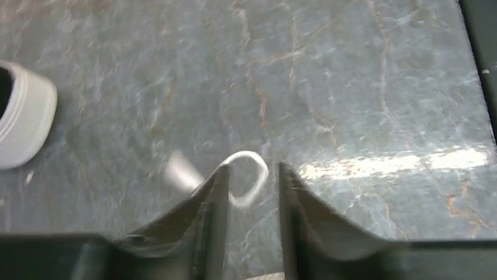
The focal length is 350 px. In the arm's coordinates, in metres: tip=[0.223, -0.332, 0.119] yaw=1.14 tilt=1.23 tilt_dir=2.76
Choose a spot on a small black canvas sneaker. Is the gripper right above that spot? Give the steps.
Small black canvas sneaker: pixel (10, 101)
Going straight down, the gripper lands at: (277, 207)
Gap right in the image ~ -0.175 m
Gap up in the image ~ 0.066 m
Image right, in the arm's axes = (cos(yaw), sin(yaw)) = (cos(1.14), sin(1.14)) = (0.418, 0.909)
Image up, in the arm's axes = (-sin(yaw), cos(yaw)) = (-0.909, 0.418)
Move = gap right * image right + gap up * image up = -0.175 * (0.418, 0.909) + 0.066 * (-0.909, 0.418) = (-0.133, -0.131) m
New position = tip + move = (0.223, -0.332) + (-0.133, -0.131) = (0.090, -0.463) m
Distance to move = sqrt((-0.133)**2 + (-0.131)**2) = 0.187 m
Lined up (within 0.02 m)? 0.187 >= 0.02, so no
